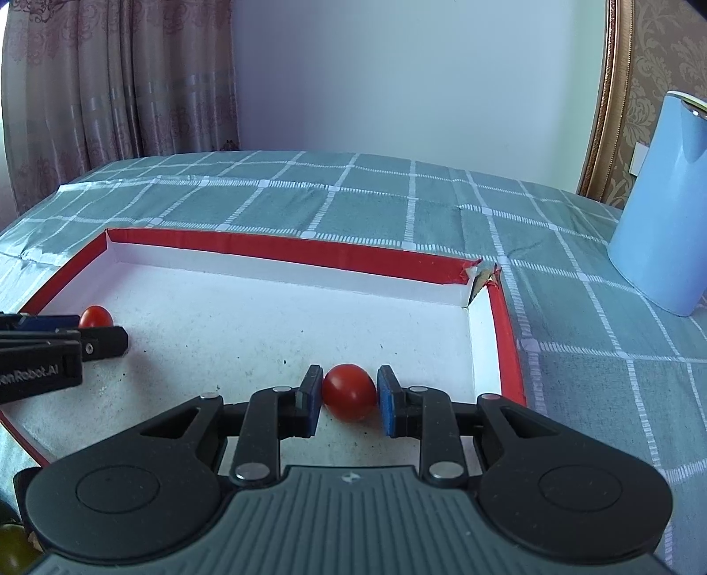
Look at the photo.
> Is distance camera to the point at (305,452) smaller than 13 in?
yes
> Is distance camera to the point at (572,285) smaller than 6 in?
no
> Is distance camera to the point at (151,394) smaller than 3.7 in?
no
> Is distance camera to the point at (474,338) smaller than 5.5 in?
no
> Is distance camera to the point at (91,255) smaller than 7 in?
no
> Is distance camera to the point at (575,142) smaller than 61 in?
yes
